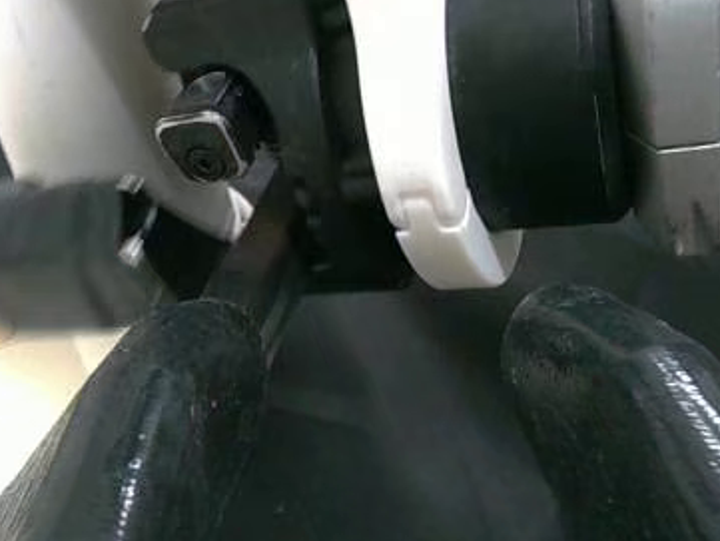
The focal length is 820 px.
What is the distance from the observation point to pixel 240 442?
0.08 m

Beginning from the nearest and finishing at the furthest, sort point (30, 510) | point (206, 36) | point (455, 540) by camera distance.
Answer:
point (30, 510) → point (206, 36) → point (455, 540)

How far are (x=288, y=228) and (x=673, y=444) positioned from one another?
0.07 meters

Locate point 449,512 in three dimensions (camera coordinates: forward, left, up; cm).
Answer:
(15.6, -1.7, -4.7)

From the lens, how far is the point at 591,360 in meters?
0.08

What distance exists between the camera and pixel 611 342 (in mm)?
83

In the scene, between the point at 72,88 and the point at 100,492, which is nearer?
the point at 100,492

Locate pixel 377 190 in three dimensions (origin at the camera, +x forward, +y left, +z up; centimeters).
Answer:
(11.0, -0.2, 1.1)

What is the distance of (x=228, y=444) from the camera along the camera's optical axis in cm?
7.9

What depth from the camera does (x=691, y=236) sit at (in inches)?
3.76

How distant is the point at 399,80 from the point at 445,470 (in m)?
0.09

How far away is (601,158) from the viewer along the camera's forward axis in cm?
9.6

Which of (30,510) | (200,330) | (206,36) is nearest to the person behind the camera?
(30,510)

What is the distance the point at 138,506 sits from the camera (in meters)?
0.06

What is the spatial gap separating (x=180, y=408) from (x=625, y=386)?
0.04 meters

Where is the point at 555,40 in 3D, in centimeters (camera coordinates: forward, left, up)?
(9.3, -2.2, 2.6)

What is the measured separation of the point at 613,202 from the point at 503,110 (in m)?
0.02

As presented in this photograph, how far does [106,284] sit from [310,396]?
0.07 meters

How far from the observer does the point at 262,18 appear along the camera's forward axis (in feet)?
0.34

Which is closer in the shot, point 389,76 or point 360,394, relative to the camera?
point 389,76

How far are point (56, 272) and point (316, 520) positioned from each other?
0.07m

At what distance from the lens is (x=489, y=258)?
10.6cm
